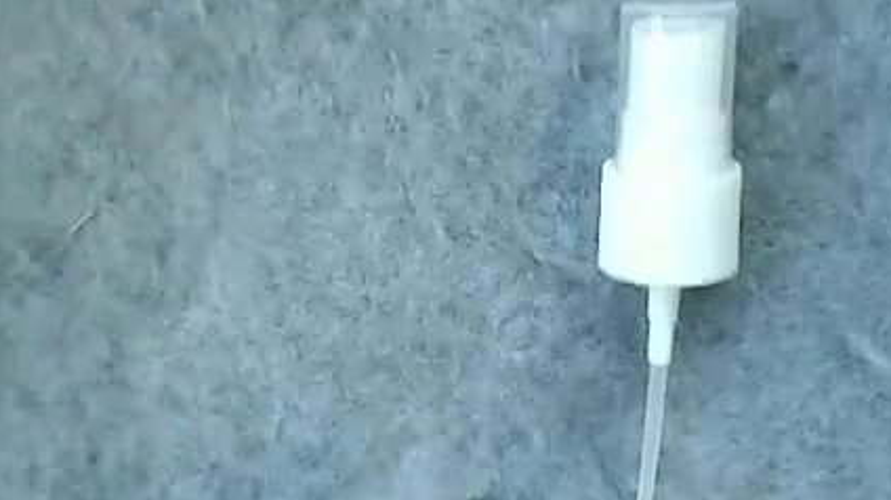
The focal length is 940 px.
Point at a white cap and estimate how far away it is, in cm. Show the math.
Position in the image: (671, 183)
Edges: (603, 178), (740, 183)
Span in pixels = sqrt((740 - 603)**2 + (183 - 178)**2) = 137 px
Actual span ~ 2.1 cm
Depth = focal length * actual span / span in pixels = 940 * 2.1 / 137 = 14.4 cm
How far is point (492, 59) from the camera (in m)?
0.162
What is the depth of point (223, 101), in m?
0.172
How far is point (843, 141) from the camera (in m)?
0.156
